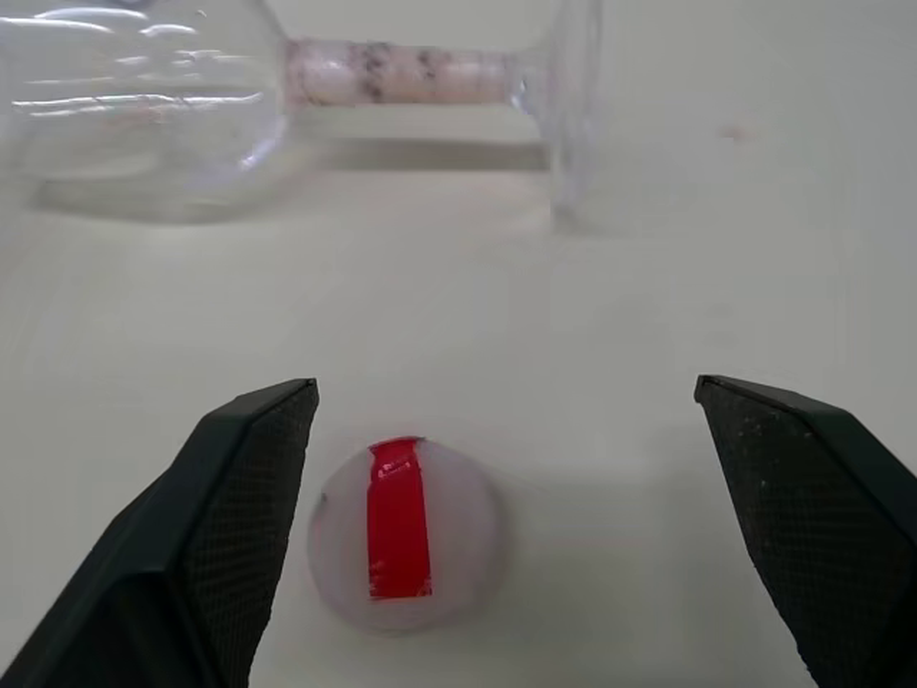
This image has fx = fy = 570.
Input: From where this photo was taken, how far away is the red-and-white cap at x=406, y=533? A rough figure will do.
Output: 0.10 m.
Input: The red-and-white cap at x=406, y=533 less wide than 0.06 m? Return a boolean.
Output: true
